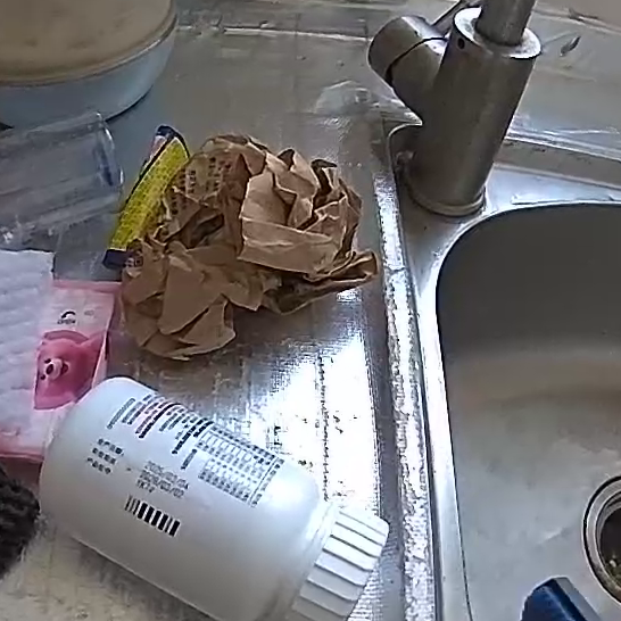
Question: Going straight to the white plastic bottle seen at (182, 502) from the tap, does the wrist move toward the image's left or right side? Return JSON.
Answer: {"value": "left"}

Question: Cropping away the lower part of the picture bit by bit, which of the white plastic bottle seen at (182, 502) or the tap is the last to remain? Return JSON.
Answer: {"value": "the tap"}

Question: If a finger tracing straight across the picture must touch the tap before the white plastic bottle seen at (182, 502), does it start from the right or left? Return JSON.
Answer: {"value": "right"}

